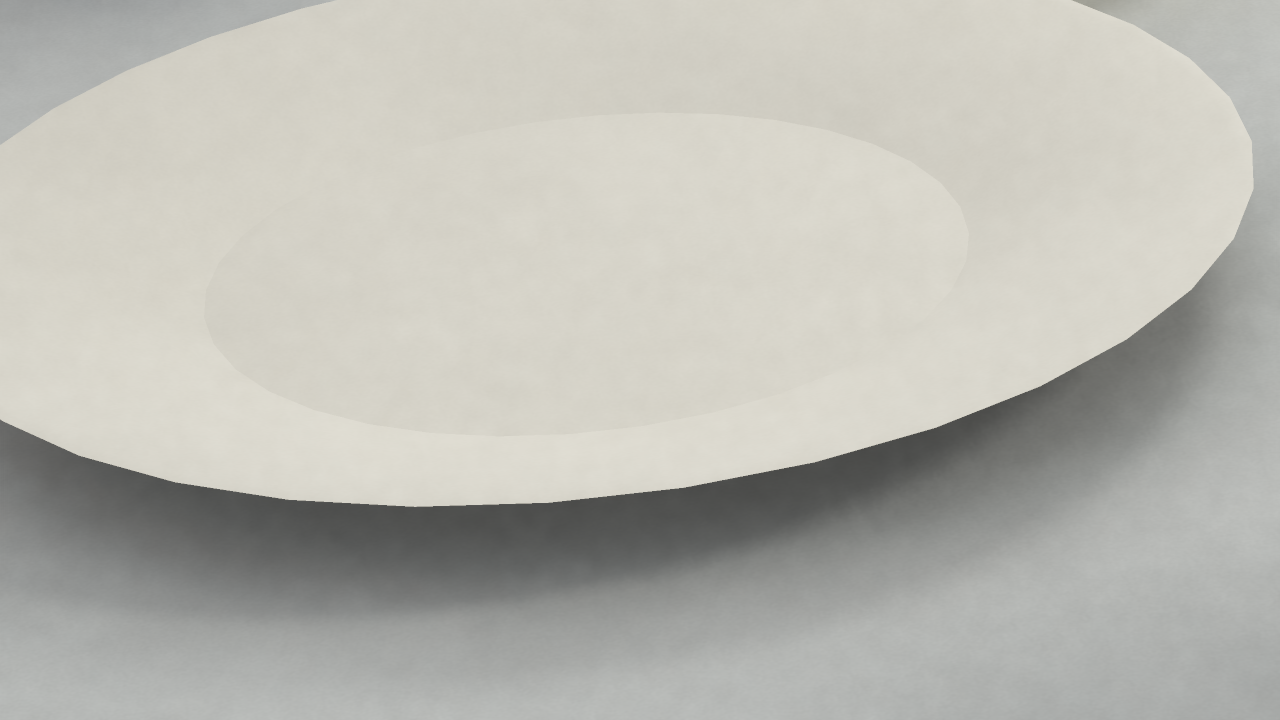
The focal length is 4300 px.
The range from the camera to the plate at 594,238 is 81.7 cm.
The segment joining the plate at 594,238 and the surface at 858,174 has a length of 5.5 cm.
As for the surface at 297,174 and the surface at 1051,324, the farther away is the surface at 297,174.
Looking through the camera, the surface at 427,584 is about 70.7 cm away.
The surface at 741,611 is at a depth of 68.9 cm.
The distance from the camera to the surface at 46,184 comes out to 83.8 cm.
